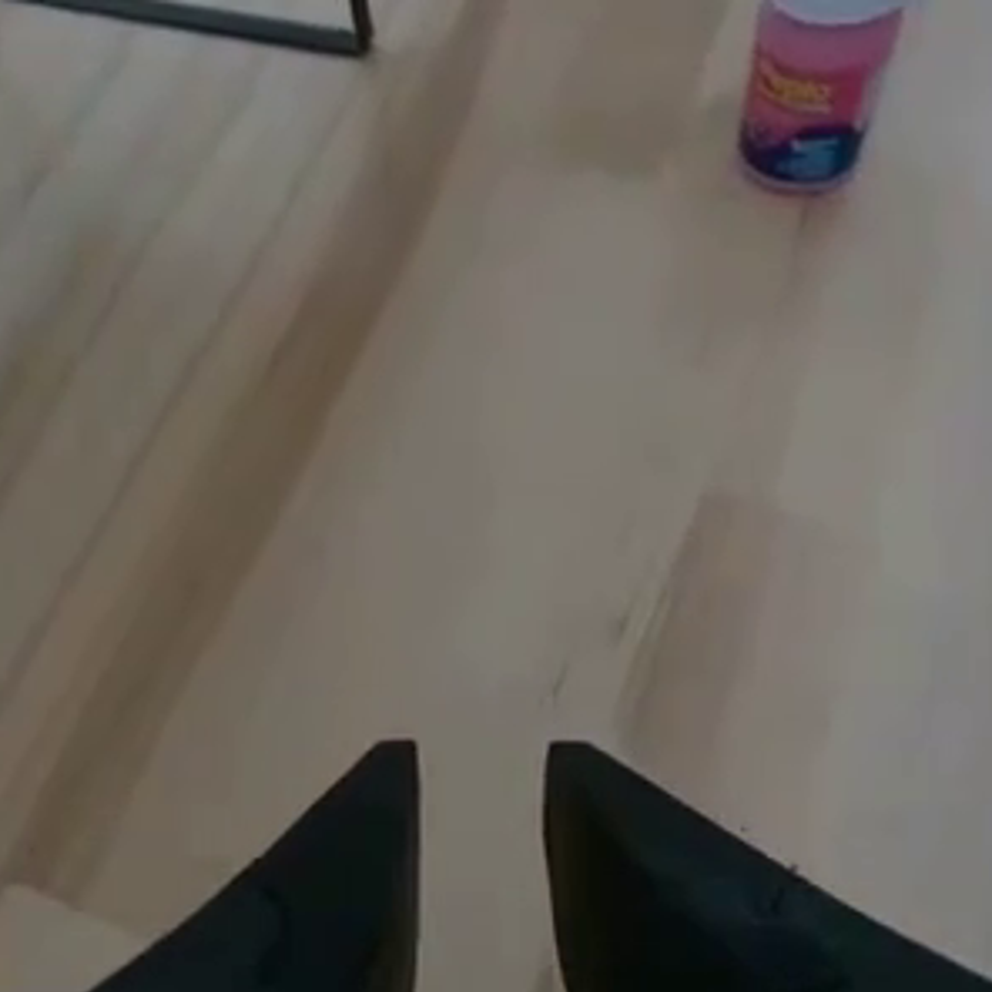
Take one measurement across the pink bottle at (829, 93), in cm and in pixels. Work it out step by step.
Physical size ≈ 3.5 cm
Edge pixels: (751, 78), (873, 102)
Size in the image = √((873 − 751)² + (102 − 78)²) = 124 px
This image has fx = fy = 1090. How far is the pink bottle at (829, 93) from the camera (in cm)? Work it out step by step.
Depth = focal length × physical size / size in the image = 1090 × 3.5 / 124 = 30.8 cm
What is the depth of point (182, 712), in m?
0.291
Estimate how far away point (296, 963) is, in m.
0.063
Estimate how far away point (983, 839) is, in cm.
24.7
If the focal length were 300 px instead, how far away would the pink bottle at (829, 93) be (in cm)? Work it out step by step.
Depth = focal length × physical size / size in the image = 300 × 3.5 / 124 = 8.5 cm
